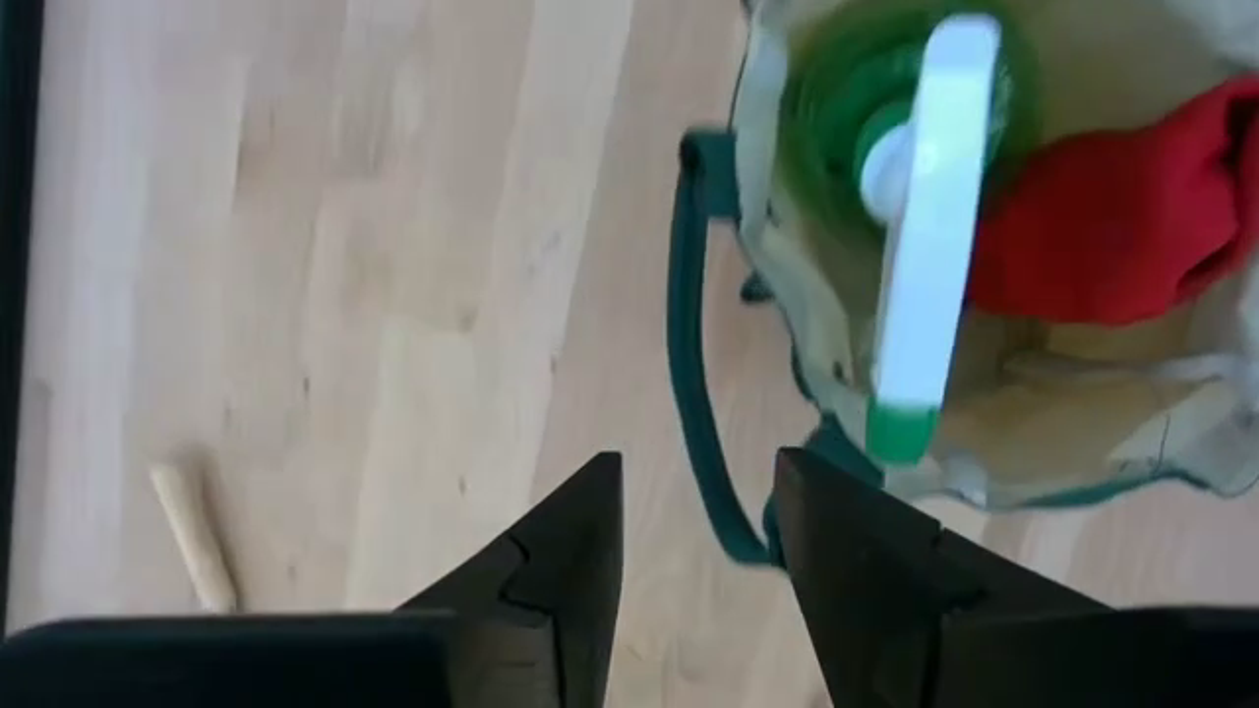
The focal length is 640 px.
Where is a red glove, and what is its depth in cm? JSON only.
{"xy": [1112, 207], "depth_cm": 17.9}
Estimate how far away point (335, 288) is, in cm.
33.4
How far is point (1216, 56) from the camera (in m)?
0.169
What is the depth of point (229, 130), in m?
0.326
